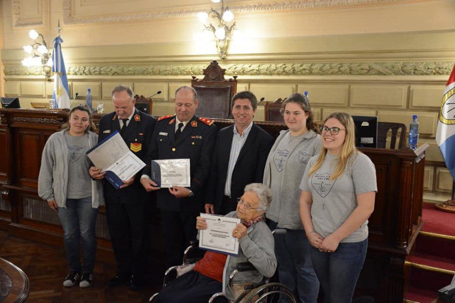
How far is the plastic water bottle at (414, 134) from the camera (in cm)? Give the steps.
Edge pixels: (415, 114), (412, 149)
Physical span ≈ 30.0 cm
Span in pixels = √((415 − 412)² + (149 − 114)²) = 35 px
Focal length ≈ 410 px
Distance from the camera = focal length × physical span ÷ span in pixels = 410 × 30.0 ÷ 35 = 351.4 cm
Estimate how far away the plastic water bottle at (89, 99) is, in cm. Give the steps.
Edge pixels: (89, 88), (90, 110)
Physical span ≈ 33.1 cm
Span in pixels = √((90 − 89)² + (110 − 88)²) = 22 px
Distance from the camera = focal length × physical span ÷ span in pixels = 410 × 33.1 ÷ 22 = 616.9 cm
